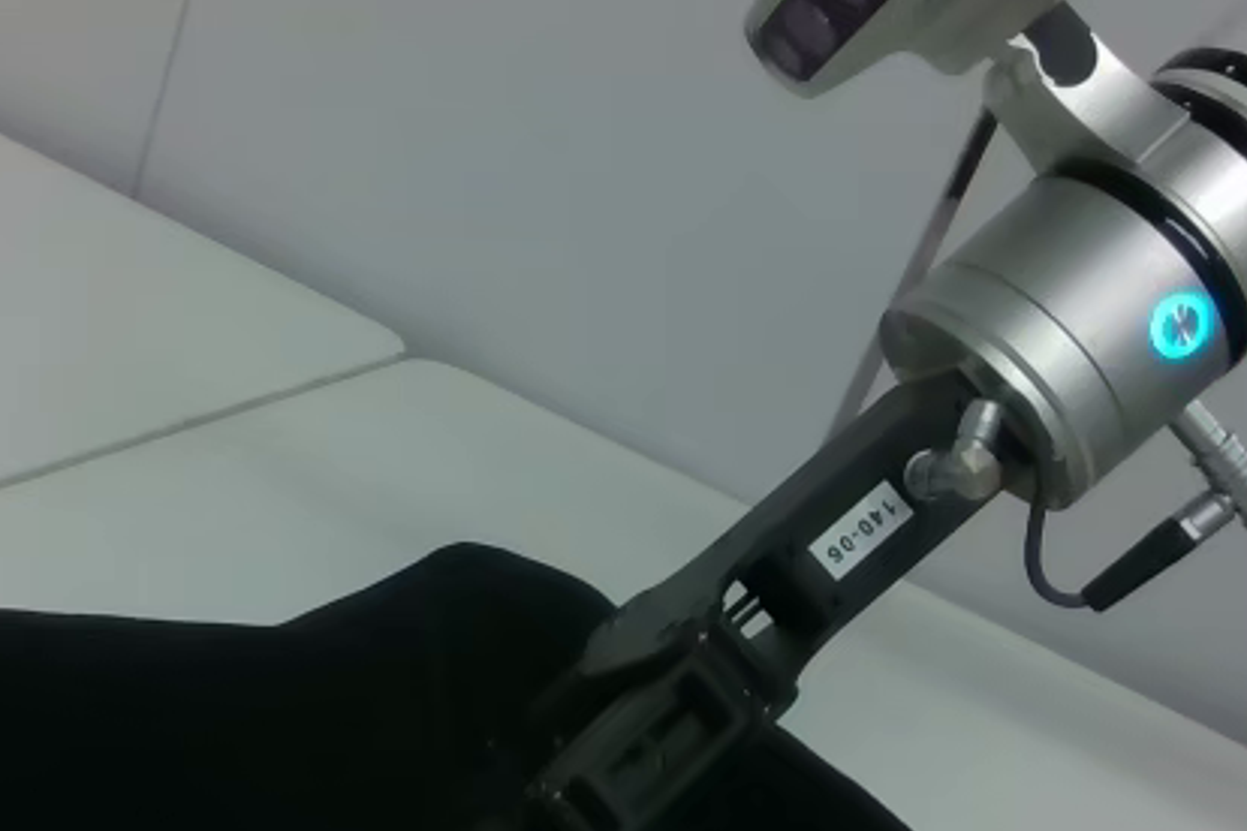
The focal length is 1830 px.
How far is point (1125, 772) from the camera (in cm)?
71.6
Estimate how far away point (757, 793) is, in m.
0.564
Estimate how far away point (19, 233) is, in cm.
85.8
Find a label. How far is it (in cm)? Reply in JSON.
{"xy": [881, 513], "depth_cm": 42.4}
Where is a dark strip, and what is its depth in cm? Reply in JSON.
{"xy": [1121, 185], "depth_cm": 41.9}
